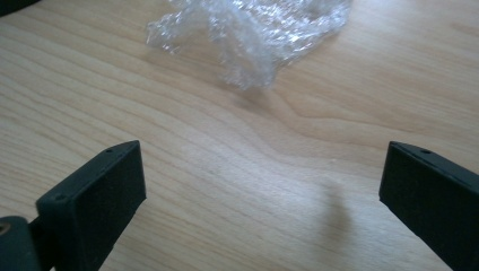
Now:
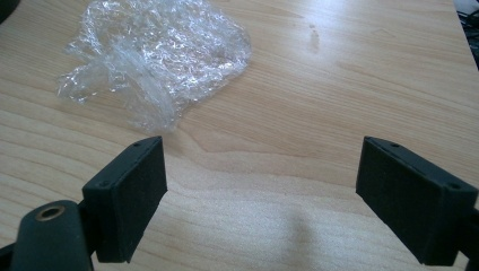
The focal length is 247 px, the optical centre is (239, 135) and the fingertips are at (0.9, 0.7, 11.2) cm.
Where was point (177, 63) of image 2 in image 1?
[267, 16]
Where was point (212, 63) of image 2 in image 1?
[304, 19]
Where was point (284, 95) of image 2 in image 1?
[386, 60]
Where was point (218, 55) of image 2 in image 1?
[311, 10]
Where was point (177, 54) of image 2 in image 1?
[267, 6]
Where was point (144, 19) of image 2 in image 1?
out of view
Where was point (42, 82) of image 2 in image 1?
[127, 32]
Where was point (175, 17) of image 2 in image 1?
out of view
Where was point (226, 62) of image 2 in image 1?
[320, 18]
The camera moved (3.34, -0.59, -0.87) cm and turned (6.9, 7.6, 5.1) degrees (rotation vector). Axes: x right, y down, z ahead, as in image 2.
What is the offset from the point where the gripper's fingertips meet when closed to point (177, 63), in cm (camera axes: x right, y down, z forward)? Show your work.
Same point in image 1: (267, 16)
Lens distortion: small
Without the rotation = (267, 16) rotated by (-6.9, -7.6, -5.1) degrees = (225, 51)
Shift in x = 225 - 177 = 48 px
Pixels from centre = 225 - 239 = -14 px
Depth = (focal length * move right - pixels from centre * move ahead) / shift = (247 * 3.34 - (-14) * (-0.87)) / 48 = (824.98 - 12.18) / 48 = 812.8 / 48 = 16.9 cm
Right of the camera = (x - centre x) * depth / focal length = (177 - 239) * 16.9 / 247 = -4.2 cm
Down from the camera = (y - centre y) * depth / focal length = (63 - 135) * 16.9 / 247 = -4.9 cm
From the fingertips = (right, down, depth) - fingertips = (-4.2, -4.9, 16.9) - (0.9, 0.7, 11.2) = (-5.1, -5.6, 5.7) cm
Between the fingers? no
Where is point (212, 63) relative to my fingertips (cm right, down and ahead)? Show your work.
Same point in image 1: (304, 19)
Lens distortion: small
Without the rotation = (304, 19) rotated by (-6.9, -7.6, -5.1) degrees = (259, 52)
Shift in x = 259 - 212 = 47 px
Pixels from centre = 259 - 239 = 20 px
Depth = (focal length * move right - pixels from centre * move ahead) / shift = (247 * 3.34 - 20 * (-0.87)) / 47 = (824.98 - (-17.4)) / 47 = 842.38 / 47 = 17.9 cm
Right of the camera = (x - centre x) * depth / focal length = (212 - 239) * 17.9 / 247 = -2.0 cm
Down from the camera = (y - centre y) * depth / focal length = (63 - 135) * 17.9 / 247 = -5.2 cm
From the fingertips = (right, down, depth) - fingertips = (-2.0, -5.2, 17.9) - (0.9, 0.7, 11.2) = (-2.9, -5.9, 6.7) cm
Between the fingers? no
